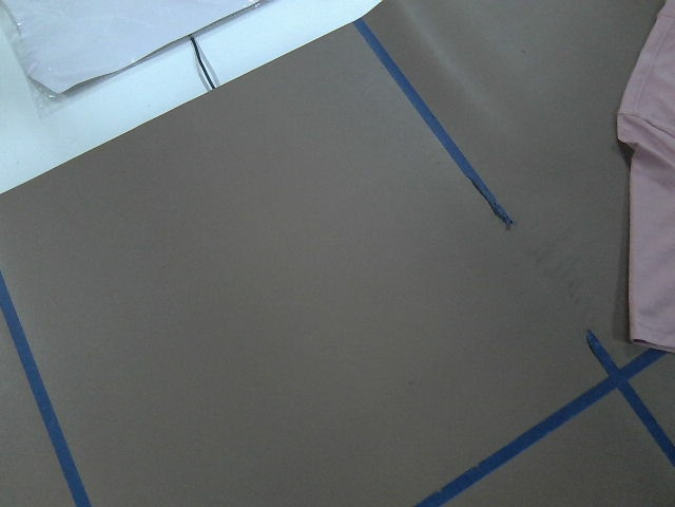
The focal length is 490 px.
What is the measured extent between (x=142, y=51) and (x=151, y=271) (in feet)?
1.06

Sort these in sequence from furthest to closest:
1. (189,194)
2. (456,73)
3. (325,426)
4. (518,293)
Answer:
1. (456,73)
2. (189,194)
3. (518,293)
4. (325,426)

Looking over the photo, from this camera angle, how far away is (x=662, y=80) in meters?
0.47

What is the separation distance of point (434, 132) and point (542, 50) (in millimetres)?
143

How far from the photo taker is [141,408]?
38.6 cm

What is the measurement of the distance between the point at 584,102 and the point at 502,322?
0.23 m

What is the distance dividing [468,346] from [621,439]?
133 millimetres

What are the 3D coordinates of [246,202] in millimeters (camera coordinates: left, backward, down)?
(81, -436, -48)

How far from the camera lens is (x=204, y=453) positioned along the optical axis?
14.81 inches

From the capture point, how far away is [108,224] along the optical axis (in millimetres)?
431

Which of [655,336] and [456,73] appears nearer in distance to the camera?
[655,336]

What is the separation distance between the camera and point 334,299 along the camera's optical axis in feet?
1.34

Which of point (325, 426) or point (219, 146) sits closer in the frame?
point (325, 426)

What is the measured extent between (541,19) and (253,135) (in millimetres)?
310

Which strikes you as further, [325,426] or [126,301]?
[126,301]

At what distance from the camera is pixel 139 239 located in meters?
0.43

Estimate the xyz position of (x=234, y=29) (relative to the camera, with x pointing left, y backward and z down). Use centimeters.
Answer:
(12.7, -60.5, -28.0)

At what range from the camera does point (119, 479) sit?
37.1cm

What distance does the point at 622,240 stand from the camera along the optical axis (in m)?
0.42

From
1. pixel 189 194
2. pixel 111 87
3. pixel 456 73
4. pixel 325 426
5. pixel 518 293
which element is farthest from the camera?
pixel 111 87

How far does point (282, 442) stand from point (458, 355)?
0.507ft

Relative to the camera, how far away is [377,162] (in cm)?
44.5

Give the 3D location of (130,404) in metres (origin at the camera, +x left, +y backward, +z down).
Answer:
(0.164, -0.387, 0.116)
